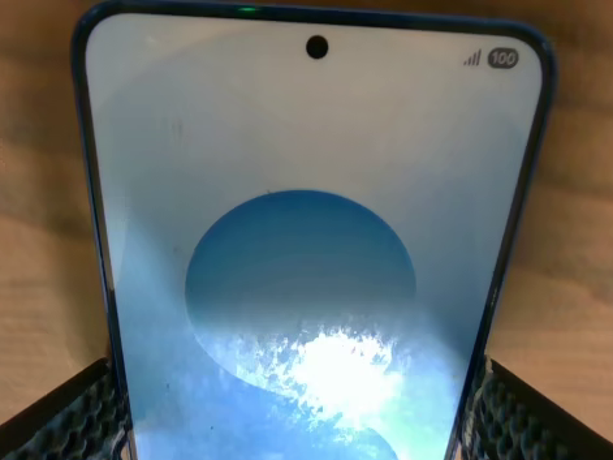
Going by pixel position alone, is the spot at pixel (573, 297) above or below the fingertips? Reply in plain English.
The spot at pixel (573, 297) appears above the fingertips in the frame.
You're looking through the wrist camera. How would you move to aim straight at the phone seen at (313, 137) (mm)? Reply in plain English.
The planar move that aligns the end effector with the phone is 3 millimeters right and 57 millimeters up.
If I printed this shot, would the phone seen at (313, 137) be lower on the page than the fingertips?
No.
